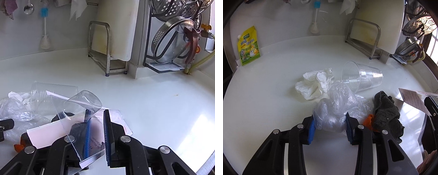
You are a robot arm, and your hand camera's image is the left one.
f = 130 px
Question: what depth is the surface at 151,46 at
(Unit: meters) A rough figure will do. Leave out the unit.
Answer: 0.36

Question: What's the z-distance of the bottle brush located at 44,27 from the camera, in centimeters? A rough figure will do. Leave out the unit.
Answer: 44

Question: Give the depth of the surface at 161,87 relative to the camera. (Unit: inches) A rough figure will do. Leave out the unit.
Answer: 15

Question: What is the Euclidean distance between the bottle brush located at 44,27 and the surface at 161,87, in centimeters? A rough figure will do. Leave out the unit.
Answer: 50

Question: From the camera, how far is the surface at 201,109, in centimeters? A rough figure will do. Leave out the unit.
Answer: 29

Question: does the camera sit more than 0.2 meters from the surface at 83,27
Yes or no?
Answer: Yes

